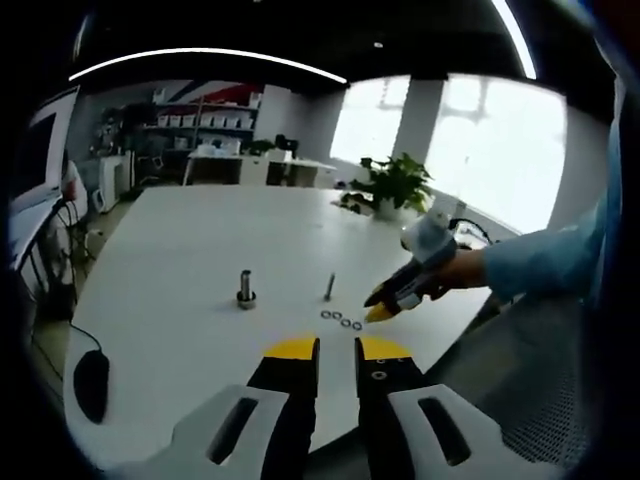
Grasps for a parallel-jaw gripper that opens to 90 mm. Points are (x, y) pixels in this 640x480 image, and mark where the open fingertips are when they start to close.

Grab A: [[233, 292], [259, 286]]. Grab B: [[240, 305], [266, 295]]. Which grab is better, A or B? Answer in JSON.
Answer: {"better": "A", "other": "misses"}

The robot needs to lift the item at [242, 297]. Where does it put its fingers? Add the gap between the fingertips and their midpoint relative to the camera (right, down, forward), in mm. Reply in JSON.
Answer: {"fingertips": [[232, 289], [259, 285]], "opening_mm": 48, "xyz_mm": [-146, 74, 325]}

